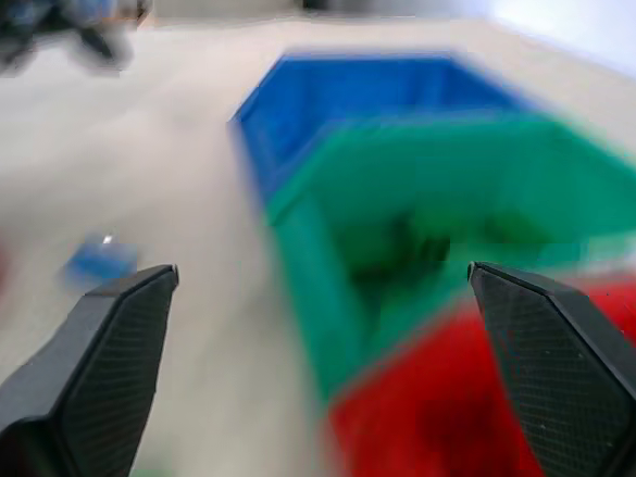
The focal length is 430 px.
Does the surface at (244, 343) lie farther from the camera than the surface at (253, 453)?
yes
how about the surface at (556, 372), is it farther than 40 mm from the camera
yes
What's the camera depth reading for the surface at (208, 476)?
162 mm from the camera.
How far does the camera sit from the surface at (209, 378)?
Maybe 195 mm.
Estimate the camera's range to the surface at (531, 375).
I'd say 79 mm.
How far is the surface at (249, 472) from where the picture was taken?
Roughly 165 mm from the viewpoint.
